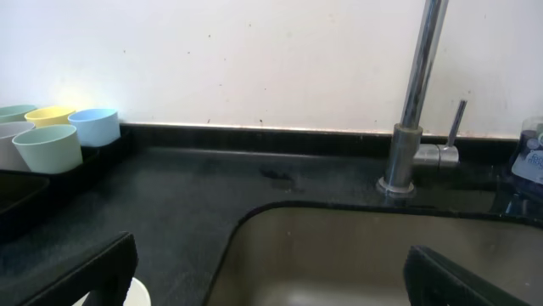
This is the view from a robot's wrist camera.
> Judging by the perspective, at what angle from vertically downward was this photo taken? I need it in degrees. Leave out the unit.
62
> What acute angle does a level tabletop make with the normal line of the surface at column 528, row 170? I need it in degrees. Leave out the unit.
2
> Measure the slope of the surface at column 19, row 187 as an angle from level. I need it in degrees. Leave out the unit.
85
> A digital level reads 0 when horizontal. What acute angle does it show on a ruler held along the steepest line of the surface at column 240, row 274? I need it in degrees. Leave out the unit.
84
